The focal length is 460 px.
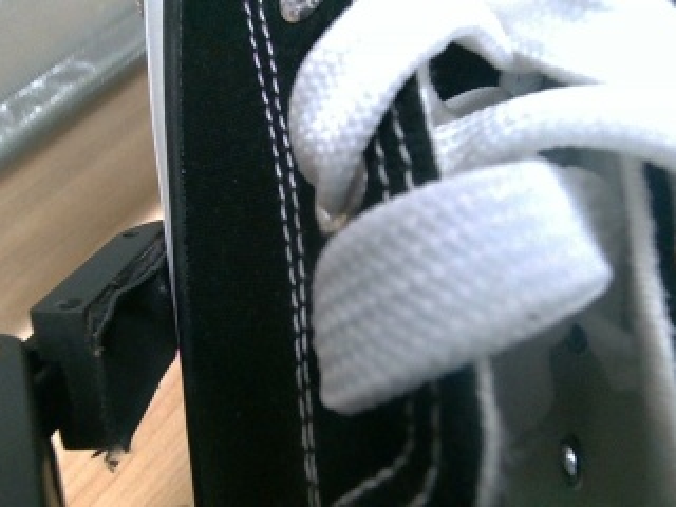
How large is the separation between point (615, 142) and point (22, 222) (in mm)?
217

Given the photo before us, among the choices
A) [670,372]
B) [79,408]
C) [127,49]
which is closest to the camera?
[670,372]

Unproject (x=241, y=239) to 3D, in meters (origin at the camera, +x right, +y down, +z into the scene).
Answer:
(-0.017, -0.002, 0.079)

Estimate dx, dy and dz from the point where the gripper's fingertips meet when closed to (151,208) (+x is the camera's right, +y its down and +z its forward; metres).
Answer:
(-0.087, -0.016, 0.097)

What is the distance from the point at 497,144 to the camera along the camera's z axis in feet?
0.179

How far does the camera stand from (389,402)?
2.24 inches

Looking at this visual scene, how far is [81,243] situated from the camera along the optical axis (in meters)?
0.195

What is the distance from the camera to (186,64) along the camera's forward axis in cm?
7.7

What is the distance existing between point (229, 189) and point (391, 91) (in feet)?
0.116

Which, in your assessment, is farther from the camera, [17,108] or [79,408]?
[17,108]

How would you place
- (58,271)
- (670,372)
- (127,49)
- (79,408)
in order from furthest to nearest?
(127,49) → (58,271) → (79,408) → (670,372)

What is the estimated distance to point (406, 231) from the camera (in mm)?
53

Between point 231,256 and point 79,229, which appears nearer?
point 231,256

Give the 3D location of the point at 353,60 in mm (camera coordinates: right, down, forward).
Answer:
(2, -25, 59)

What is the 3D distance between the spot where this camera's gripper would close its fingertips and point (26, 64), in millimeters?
195

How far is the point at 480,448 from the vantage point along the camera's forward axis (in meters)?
0.051

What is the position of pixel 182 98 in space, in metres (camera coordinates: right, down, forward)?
(-0.027, -0.027, 0.078)

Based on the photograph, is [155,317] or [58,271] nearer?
[155,317]

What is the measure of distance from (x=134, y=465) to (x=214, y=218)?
14.7 centimetres

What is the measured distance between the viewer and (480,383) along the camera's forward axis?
5.2 centimetres

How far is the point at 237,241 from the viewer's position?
0.080 m

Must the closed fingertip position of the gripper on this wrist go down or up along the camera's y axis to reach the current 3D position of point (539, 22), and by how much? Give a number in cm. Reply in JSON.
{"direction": "up", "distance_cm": 2.6}

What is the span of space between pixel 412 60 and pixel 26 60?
0.225 meters

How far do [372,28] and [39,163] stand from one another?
197mm

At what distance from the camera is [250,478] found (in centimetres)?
8.3

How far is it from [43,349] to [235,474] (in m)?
0.040

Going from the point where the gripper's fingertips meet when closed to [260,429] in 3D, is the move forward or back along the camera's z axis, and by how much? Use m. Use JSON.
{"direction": "back", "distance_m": 0.027}
